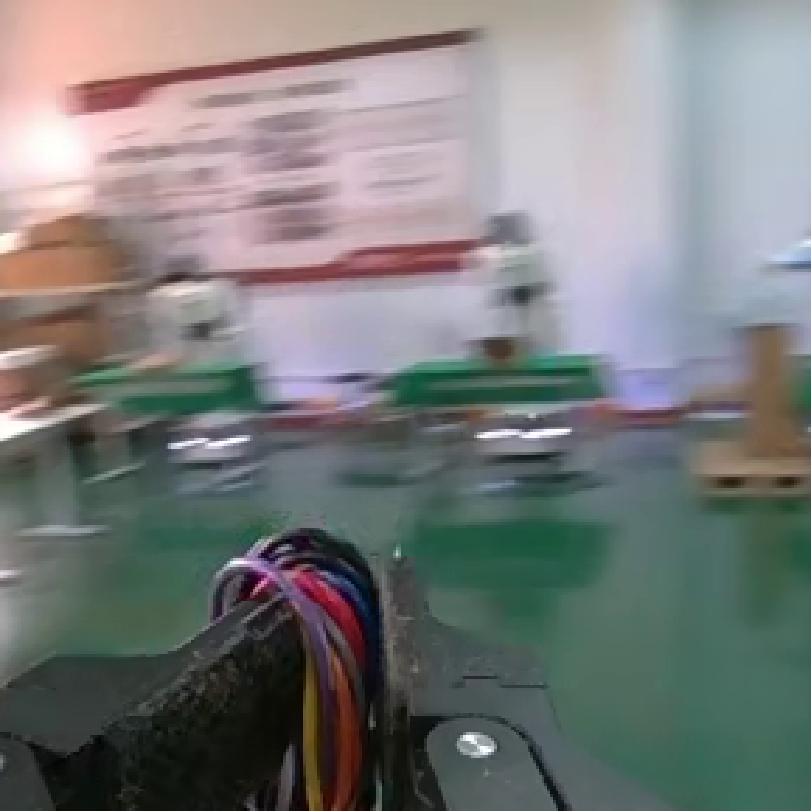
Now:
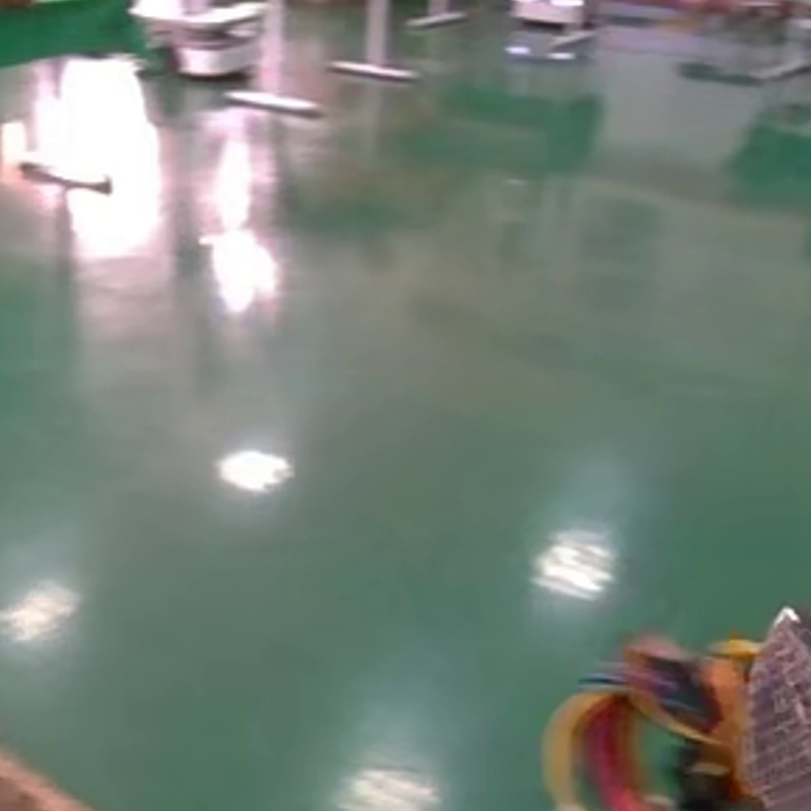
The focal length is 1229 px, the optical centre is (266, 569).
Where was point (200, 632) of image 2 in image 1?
out of view
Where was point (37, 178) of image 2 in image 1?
out of view
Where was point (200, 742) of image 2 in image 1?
out of view
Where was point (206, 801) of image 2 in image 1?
out of view
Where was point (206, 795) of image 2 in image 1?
out of view
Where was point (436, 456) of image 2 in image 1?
out of view
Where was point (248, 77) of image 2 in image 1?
out of view
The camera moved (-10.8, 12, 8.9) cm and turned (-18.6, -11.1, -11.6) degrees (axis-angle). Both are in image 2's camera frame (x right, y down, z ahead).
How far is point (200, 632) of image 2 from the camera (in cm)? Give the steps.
Match in image 1: out of view, so can't triangulate
Depth by eye: about 230.1 cm
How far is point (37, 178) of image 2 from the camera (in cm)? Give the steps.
Match in image 1: out of view, so can't triangulate
Depth by eye: about 473.4 cm
